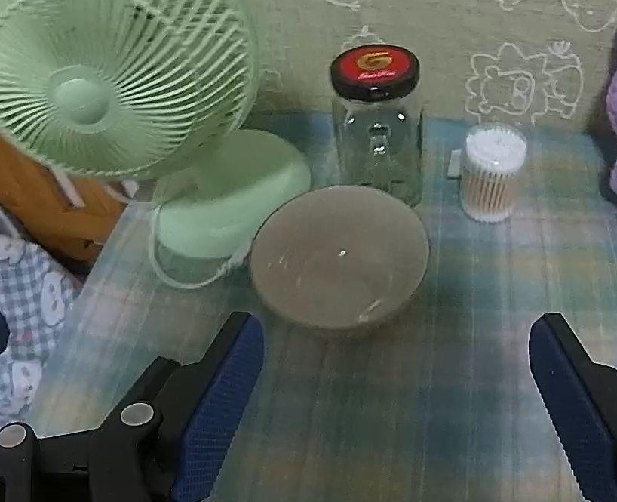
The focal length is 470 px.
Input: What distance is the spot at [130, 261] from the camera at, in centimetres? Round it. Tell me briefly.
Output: 45 cm from the camera.
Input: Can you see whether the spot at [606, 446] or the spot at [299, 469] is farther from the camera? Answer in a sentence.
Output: The spot at [299, 469], it's more distant.
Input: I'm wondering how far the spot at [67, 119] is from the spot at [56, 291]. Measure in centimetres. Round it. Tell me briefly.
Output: approx 59 cm
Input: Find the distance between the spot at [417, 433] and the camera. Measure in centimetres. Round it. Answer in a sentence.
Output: The camera is 30 cm from the spot at [417, 433].
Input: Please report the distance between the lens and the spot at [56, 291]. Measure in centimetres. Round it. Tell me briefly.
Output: Around 75 cm.
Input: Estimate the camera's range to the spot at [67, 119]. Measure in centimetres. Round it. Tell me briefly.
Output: 26 cm from the camera.
